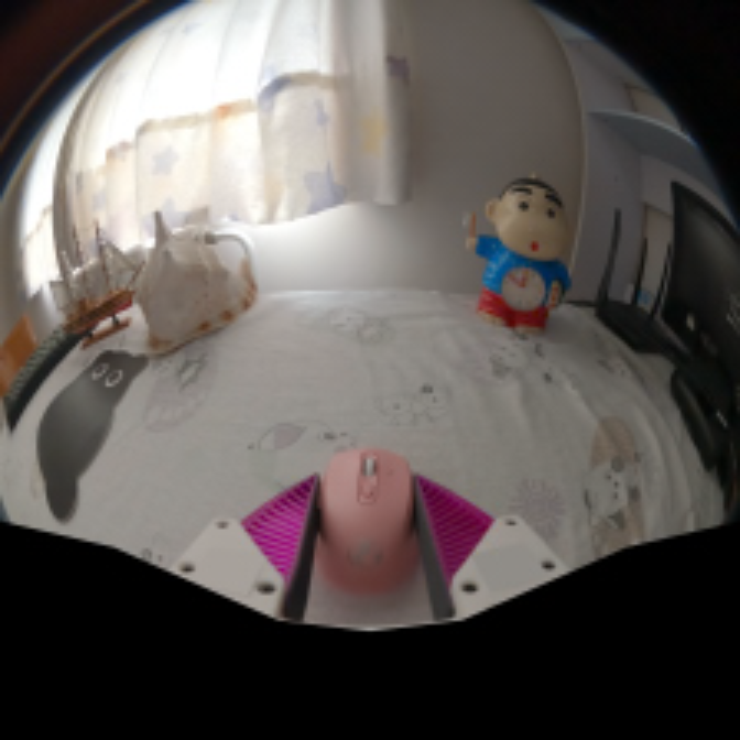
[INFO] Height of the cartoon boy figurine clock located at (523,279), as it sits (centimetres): 20.6
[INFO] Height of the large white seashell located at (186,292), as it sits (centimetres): 14.0
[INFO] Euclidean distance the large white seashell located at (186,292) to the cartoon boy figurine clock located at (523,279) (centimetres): 45.0
